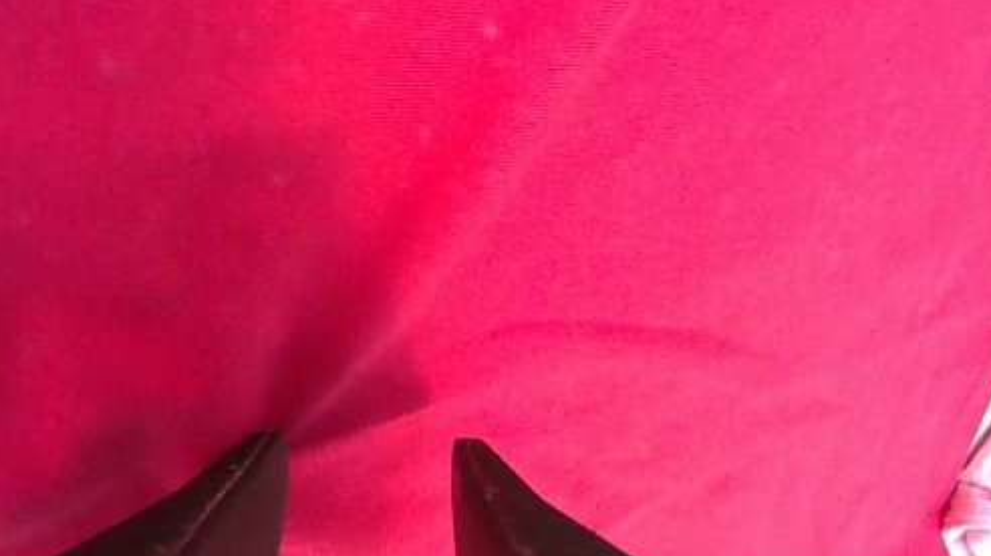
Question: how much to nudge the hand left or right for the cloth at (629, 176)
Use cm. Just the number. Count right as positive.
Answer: 5.5

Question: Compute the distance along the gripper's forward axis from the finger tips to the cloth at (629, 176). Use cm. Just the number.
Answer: 5.4

